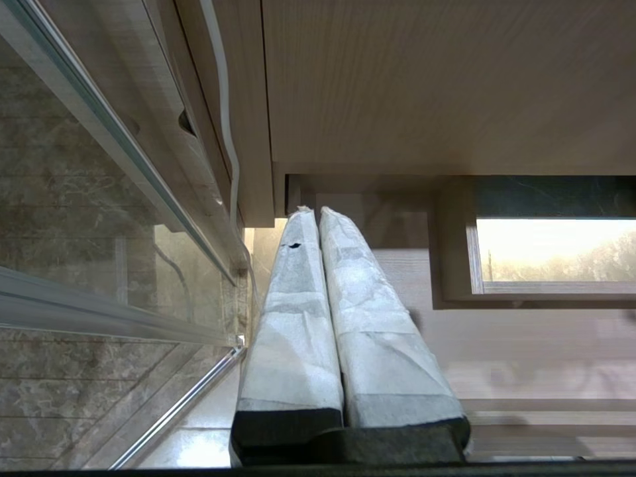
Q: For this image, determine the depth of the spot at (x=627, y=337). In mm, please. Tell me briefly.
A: Roughly 783 millimeters from the viewpoint.
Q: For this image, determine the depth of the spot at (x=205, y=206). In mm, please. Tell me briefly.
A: Roughly 473 millimeters from the viewpoint.
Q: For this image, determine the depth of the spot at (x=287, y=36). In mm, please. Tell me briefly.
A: Roughly 290 millimeters from the viewpoint.
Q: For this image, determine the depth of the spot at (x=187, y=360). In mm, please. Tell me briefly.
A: Roughly 815 millimeters from the viewpoint.
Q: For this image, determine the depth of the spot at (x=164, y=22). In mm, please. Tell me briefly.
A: Roughly 240 millimeters from the viewpoint.
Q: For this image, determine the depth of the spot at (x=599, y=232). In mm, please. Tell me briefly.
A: Roughly 735 millimeters from the viewpoint.
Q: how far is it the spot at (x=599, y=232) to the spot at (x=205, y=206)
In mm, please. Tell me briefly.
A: Best guess: 634 millimeters.
